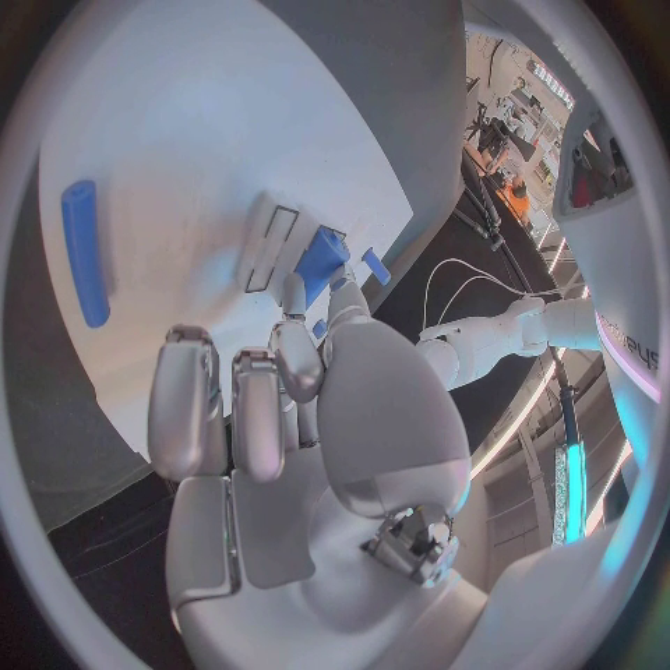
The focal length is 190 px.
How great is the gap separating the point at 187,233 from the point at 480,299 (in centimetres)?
80.5

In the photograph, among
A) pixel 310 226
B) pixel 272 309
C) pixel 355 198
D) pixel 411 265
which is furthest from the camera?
pixel 411 265

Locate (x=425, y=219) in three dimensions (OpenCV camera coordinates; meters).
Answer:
(0.214, -0.203, 0.354)

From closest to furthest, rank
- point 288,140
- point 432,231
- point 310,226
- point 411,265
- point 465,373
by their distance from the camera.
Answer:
point 288,140 → point 310,226 → point 465,373 → point 432,231 → point 411,265

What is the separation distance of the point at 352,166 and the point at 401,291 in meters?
0.650

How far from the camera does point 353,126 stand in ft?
0.309

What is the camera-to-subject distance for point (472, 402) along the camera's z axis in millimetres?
736

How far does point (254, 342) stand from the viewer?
197 mm

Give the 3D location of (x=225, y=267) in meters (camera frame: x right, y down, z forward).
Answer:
(-0.066, -0.034, 0.107)

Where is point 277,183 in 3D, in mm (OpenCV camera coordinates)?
(-30, -70, 93)

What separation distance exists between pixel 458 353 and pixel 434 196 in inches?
9.83

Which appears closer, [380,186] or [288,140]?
[288,140]

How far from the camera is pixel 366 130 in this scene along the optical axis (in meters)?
0.102

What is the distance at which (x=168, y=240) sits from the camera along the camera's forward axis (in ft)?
0.222

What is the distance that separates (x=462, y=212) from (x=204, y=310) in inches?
32.55

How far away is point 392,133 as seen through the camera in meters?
0.118

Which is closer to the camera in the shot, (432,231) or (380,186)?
(380,186)

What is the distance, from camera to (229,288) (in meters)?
0.122

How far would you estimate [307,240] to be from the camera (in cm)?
12.3

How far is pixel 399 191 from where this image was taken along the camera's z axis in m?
0.194

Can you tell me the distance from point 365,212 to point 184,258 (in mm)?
165

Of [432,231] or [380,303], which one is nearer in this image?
[432,231]

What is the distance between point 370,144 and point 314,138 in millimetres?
55
